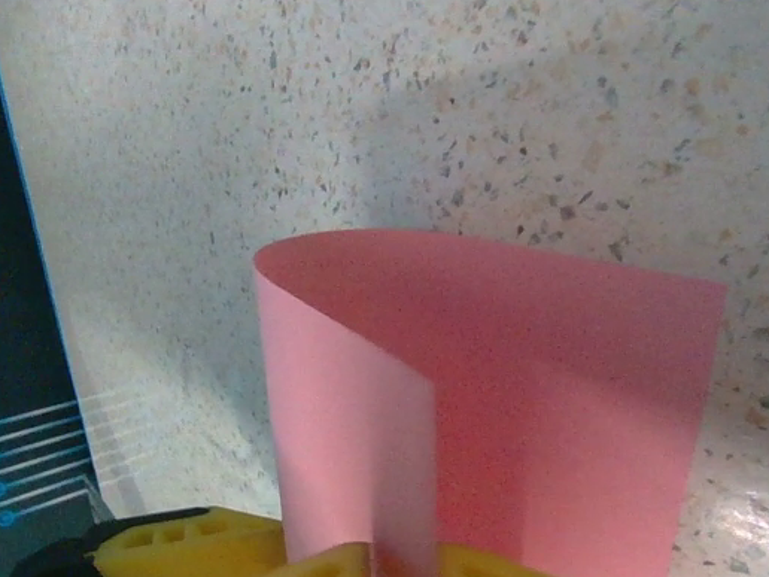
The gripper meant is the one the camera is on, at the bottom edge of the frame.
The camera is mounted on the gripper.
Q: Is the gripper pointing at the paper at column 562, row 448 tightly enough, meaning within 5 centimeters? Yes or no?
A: Yes
